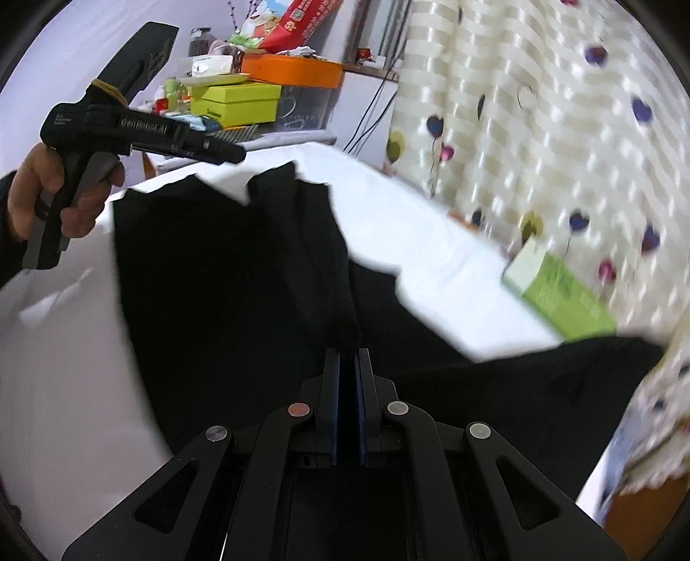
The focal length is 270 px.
- If I'm looking through this camera, how far away is the white-covered counter at pixel column 436, row 259?
- 314 mm.
- Please determine how far apart the white-covered counter at pixel column 436, row 259 and the black pants at pixel column 242, row 276 are.
- 225 mm.
- What depth does the camera see point column 239, row 201 at?
- 297 mm.
- What's the camera depth reading for point column 477, row 389?
- 183 mm.
- What is the range offset of the black pants at pixel column 242, row 276 behind point column 149, row 470?
- 111 mm.
